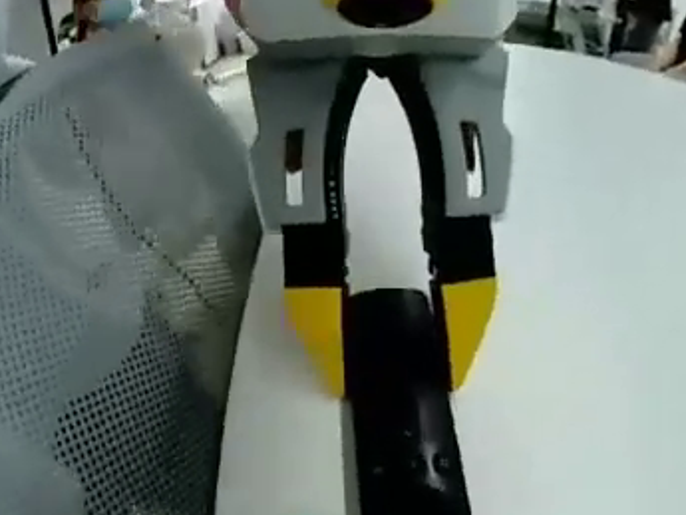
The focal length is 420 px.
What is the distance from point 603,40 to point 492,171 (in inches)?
91.15

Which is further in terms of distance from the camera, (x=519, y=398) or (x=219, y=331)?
(x=219, y=331)

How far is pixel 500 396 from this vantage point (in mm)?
166

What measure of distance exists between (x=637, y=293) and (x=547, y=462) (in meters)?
0.125

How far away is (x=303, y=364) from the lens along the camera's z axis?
191 millimetres

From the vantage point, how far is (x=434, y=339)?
174 millimetres

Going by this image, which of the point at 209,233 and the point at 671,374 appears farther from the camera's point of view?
the point at 209,233

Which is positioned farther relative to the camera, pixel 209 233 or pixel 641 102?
pixel 641 102

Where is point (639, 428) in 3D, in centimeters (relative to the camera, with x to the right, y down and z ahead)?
(13.1, 7.3, 14.1)

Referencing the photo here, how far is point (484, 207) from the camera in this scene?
0.144m

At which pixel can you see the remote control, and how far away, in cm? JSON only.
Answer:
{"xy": [404, 438], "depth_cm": 13.7}

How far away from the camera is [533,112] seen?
393 mm

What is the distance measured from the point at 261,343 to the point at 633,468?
0.184 metres

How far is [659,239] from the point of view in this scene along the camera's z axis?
9.17 inches

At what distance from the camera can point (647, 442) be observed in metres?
0.135

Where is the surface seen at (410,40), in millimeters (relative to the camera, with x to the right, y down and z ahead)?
(17, -65, 112)

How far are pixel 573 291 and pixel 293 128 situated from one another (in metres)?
0.169

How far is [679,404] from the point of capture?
0.144 metres
